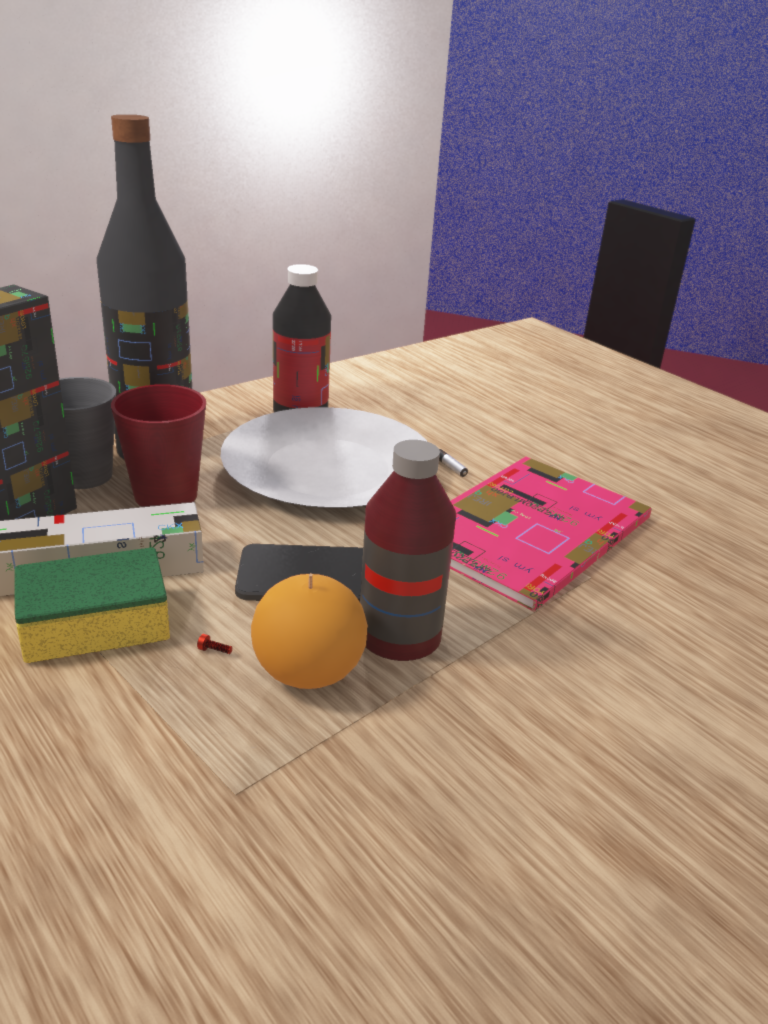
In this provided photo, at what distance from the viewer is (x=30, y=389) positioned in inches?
26.98

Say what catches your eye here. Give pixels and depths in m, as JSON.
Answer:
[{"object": "book", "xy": [537, 530], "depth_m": 0.764}, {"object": "cup", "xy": [161, 444], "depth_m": 0.730}]

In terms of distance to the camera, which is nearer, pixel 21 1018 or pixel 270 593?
pixel 21 1018

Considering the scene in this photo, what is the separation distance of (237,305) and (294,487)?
21.25 inches

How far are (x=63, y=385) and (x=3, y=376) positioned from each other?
0.139m

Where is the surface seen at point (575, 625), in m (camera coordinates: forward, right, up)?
(0.672, 0.146, -0.086)

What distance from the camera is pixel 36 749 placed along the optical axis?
53.5 centimetres

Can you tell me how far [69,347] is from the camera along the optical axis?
113.5cm

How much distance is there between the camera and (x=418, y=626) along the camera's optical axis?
1.998ft

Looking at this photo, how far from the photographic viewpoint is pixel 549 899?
46.8 centimetres

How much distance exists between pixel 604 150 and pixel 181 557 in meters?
3.331

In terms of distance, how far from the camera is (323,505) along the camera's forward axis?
29.95 inches

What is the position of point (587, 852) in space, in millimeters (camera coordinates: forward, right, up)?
(495, 114, -191)

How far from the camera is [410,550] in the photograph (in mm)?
575

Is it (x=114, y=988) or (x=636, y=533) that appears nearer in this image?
(x=114, y=988)

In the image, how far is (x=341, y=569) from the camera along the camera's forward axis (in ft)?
2.296

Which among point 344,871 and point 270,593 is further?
point 270,593

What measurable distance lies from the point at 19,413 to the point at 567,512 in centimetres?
46.6
